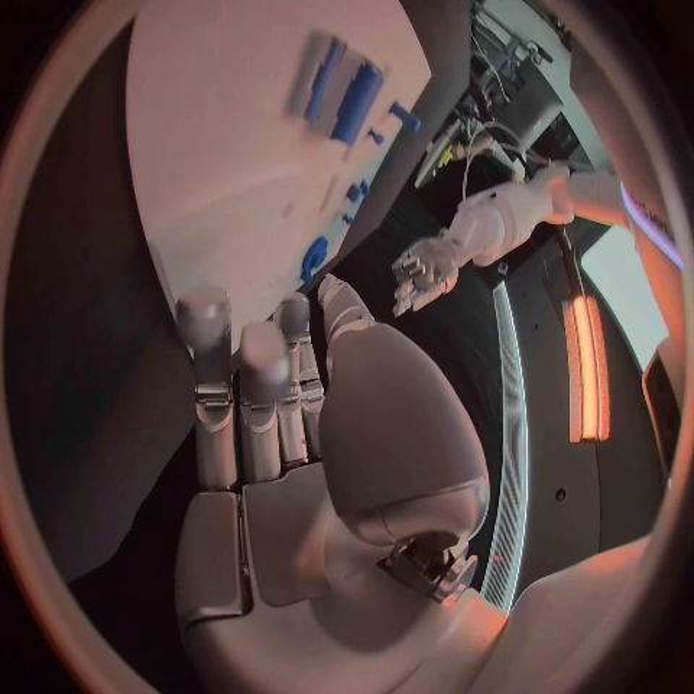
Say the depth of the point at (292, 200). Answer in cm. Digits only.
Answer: 18.1
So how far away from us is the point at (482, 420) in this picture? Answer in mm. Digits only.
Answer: 1271
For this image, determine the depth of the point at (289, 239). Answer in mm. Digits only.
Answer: 234
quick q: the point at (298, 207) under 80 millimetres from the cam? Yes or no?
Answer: No
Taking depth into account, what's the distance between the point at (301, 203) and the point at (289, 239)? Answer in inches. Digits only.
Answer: 1.8
